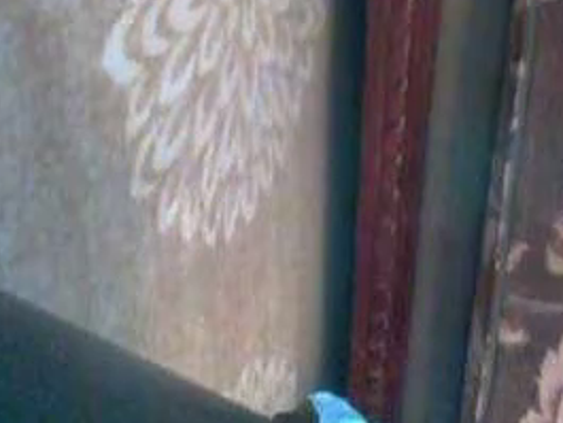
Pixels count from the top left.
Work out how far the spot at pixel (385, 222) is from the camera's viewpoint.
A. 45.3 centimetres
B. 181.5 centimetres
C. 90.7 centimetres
C

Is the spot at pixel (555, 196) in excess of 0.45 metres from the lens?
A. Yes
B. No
A

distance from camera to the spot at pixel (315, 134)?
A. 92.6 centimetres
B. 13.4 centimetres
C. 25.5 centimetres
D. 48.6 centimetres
A

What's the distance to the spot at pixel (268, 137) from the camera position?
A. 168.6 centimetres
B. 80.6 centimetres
B

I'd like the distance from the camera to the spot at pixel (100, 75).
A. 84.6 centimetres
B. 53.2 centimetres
B

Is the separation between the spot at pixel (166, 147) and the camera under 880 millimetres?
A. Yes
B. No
A

